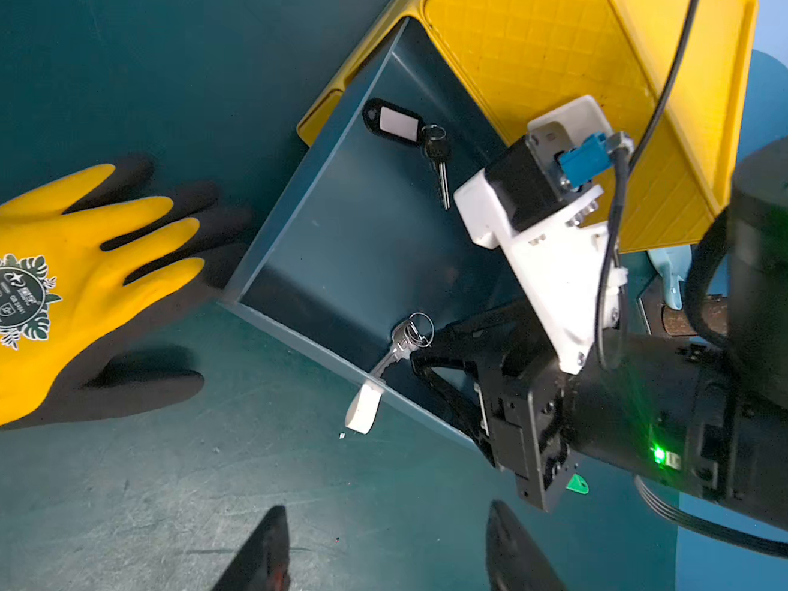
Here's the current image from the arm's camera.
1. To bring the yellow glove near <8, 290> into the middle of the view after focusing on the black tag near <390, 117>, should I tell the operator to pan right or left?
Left.
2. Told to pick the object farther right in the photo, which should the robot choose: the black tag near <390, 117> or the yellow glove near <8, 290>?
The black tag.
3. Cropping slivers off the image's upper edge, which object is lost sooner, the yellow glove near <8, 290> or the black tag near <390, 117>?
The black tag.
